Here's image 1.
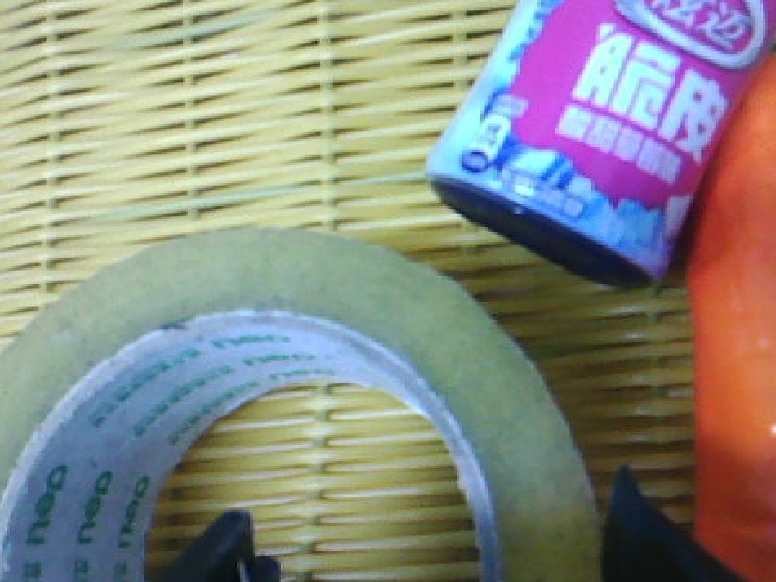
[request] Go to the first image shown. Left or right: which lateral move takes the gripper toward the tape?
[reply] left
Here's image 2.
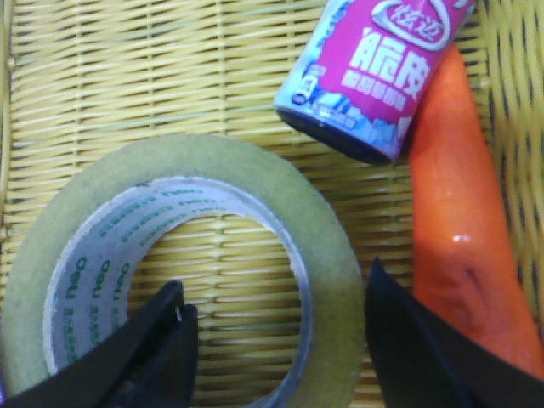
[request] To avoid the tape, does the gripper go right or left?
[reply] right
